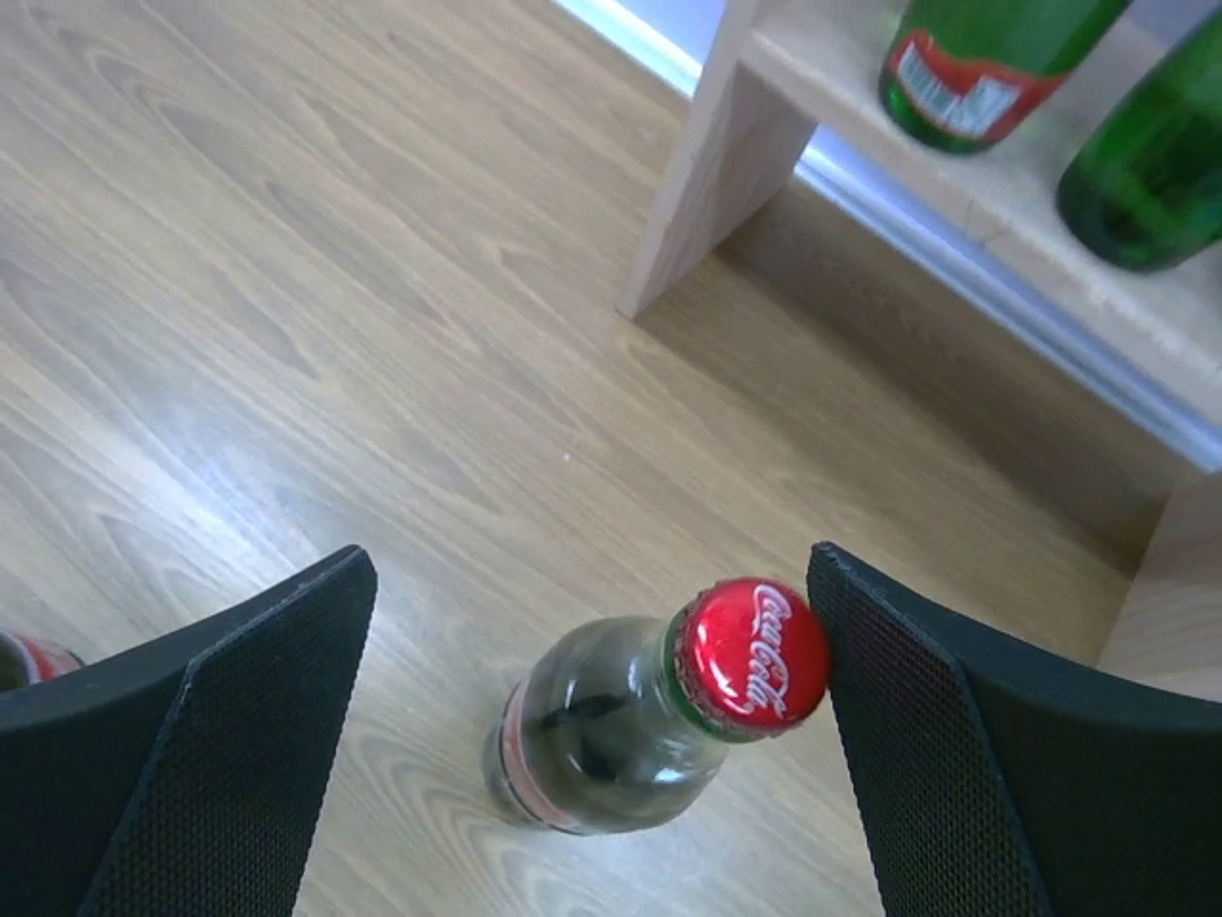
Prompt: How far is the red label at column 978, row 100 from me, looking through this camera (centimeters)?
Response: 27.9 cm.

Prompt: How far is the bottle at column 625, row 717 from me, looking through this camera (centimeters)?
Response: 18.1 cm.

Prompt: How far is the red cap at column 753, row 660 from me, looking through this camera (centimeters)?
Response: 12.3 cm.

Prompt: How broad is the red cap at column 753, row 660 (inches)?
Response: 1.0 in.

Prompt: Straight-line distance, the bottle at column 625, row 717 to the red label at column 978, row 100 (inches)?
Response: 10.2 in.

